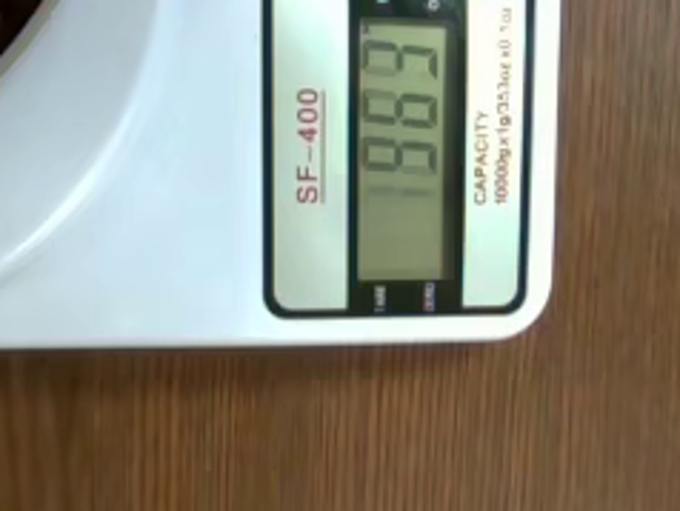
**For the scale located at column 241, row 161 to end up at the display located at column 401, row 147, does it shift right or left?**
Right

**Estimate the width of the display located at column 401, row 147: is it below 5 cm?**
Yes

